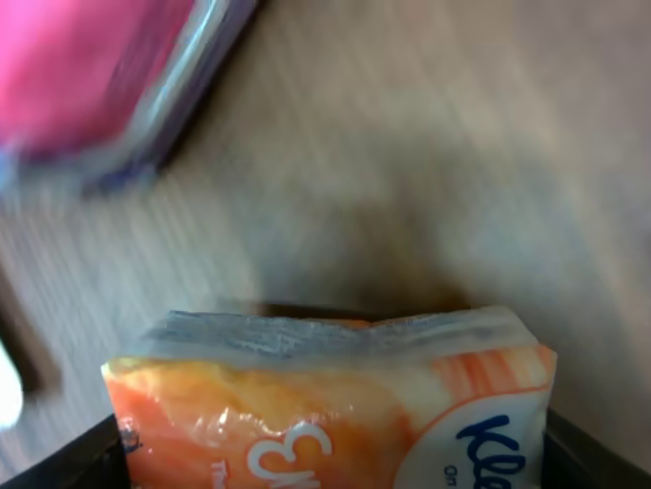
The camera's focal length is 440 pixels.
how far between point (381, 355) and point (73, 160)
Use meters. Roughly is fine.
Roughly 0.07 meters
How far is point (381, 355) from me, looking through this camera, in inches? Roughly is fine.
Roughly 3 inches
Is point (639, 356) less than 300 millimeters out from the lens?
Yep
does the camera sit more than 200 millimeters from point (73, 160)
Nope
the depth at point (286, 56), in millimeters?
Roughly 114 millimeters
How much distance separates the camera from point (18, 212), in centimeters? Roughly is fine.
Roughly 13 centimeters
